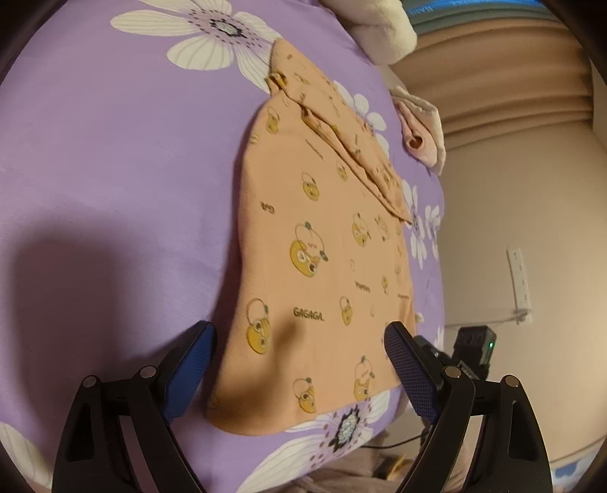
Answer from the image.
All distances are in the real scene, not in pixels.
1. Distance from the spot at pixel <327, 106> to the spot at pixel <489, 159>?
Approximately 1.626 m.
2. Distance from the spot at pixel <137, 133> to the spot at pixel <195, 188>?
Approximately 0.051 m.
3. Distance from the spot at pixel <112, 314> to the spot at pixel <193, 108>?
Approximately 0.138 m.
